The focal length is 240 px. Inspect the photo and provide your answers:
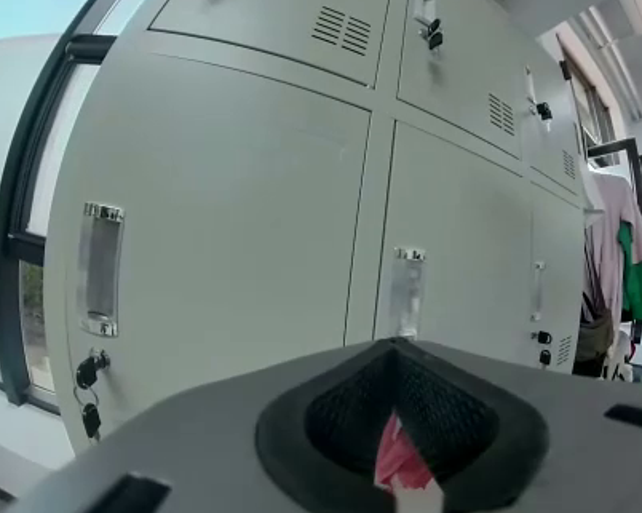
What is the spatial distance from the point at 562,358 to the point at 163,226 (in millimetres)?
742

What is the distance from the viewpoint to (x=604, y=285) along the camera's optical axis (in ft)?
2.03

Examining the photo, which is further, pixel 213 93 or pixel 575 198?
pixel 575 198

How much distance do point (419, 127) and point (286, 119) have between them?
0.515 feet

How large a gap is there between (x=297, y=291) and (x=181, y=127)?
0.18 m

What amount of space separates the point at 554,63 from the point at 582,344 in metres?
1.11

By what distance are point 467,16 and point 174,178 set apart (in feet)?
1.78

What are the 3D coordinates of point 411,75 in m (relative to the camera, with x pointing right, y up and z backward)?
(0.104, 0.232, -0.242)

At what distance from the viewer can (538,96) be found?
12.53 inches

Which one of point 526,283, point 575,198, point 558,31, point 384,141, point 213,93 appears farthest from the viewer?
point 558,31

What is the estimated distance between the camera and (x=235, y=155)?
0.20 metres

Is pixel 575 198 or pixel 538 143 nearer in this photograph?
pixel 538 143

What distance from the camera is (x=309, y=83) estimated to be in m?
0.21

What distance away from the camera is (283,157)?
21.5 centimetres

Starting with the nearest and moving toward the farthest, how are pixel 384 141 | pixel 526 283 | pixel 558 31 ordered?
pixel 384 141
pixel 526 283
pixel 558 31

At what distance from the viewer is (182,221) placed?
19.9cm

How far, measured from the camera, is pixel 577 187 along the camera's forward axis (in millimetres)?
365

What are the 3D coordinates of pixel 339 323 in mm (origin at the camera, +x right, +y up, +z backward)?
(16, -66, -235)

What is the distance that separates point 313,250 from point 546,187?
1.525 feet

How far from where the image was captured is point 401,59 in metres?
0.24

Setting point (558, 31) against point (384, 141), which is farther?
point (558, 31)

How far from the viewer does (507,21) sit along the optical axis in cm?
29.2

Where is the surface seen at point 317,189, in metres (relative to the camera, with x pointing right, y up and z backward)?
(-0.005, 0.063, -0.224)
